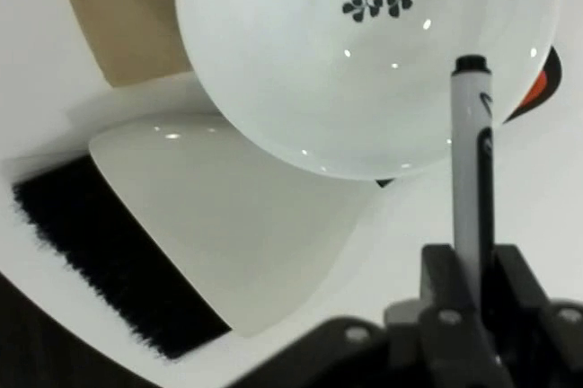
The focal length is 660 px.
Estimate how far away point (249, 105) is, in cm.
26.7
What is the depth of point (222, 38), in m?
0.253
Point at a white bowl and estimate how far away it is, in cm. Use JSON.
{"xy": [326, 45], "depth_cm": 29.2}
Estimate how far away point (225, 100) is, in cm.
25.9
